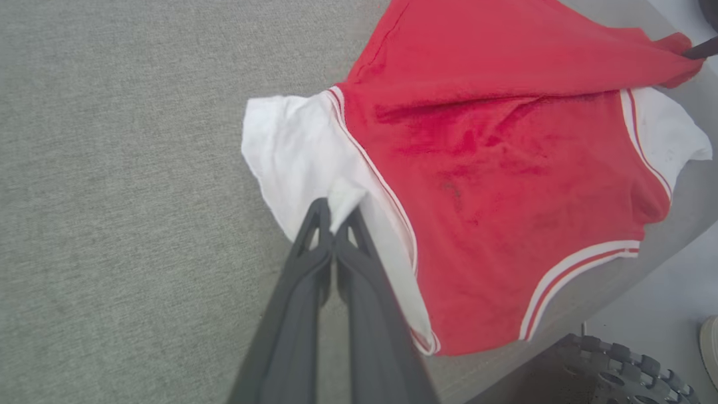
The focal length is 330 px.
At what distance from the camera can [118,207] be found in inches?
6.57

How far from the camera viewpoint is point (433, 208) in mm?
215

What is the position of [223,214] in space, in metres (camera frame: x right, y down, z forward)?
(-0.076, 0.007, 0.181)

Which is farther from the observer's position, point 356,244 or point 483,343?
point 483,343

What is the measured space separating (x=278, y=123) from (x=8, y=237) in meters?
0.145

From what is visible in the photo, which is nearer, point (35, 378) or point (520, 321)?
point (35, 378)

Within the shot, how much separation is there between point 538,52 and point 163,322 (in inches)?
14.16

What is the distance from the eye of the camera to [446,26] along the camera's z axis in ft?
0.942

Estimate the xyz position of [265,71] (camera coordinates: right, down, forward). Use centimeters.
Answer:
(-6.5, -9.1, 22.0)

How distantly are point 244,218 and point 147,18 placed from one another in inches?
6.56

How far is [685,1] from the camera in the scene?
815 millimetres

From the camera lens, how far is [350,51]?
247 mm

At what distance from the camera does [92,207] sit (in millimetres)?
163

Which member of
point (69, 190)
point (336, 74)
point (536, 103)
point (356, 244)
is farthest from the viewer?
point (536, 103)

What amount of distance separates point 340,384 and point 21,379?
5.85 inches

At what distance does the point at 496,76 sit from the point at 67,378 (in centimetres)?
33.2

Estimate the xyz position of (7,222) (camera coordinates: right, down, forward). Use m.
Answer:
(-0.175, 0.011, 0.150)

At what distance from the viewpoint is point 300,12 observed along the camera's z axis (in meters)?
0.252

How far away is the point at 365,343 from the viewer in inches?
2.51

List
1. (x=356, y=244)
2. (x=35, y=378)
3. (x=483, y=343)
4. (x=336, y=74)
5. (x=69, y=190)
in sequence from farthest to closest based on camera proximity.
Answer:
1. (x=336, y=74)
2. (x=483, y=343)
3. (x=69, y=190)
4. (x=35, y=378)
5. (x=356, y=244)

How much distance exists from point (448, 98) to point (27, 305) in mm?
271

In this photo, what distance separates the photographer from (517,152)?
0.814ft

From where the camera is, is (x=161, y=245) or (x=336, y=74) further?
(x=336, y=74)
